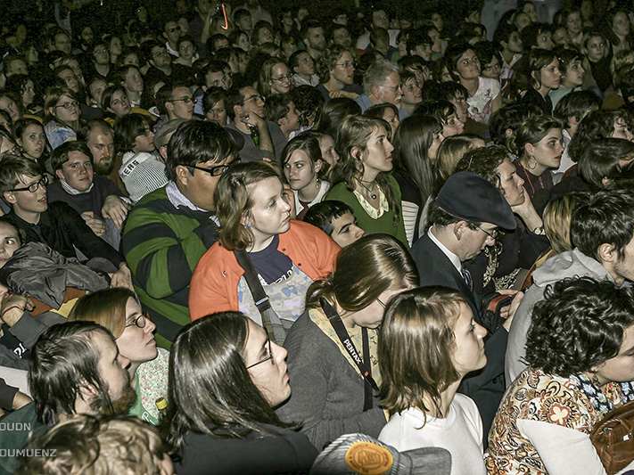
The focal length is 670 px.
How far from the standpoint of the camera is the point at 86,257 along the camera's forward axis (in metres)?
4.41

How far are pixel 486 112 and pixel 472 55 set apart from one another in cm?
64

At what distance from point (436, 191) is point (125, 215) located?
2.15m

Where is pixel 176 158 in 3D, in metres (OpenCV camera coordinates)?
(-0.69, -0.39, 3.28)

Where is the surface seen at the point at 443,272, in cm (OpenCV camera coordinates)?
(61, 17, 323)

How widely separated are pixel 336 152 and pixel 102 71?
6.24m

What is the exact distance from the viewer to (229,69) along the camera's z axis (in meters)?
7.99

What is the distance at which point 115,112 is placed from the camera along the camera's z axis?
7241 mm

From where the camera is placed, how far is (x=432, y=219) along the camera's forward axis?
332 cm

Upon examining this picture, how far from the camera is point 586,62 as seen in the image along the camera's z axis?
27.9 ft

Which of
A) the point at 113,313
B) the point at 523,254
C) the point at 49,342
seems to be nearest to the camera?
the point at 49,342

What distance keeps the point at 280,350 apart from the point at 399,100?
5.06 meters

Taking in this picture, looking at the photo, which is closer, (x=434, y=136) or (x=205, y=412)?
(x=205, y=412)

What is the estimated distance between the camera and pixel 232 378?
202 cm

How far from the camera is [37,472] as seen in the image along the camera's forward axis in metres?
1.49

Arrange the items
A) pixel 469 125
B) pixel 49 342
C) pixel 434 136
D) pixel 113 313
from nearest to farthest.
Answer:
pixel 49 342 → pixel 113 313 → pixel 434 136 → pixel 469 125

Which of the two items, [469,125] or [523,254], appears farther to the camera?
[469,125]

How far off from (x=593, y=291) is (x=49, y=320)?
8.49ft

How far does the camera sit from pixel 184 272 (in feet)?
10.2

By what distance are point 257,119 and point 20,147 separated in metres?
1.95

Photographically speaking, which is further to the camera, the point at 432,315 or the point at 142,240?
the point at 142,240

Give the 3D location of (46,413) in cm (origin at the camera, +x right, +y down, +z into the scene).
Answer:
(-93, 61, 230)

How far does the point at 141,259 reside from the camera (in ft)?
10.2
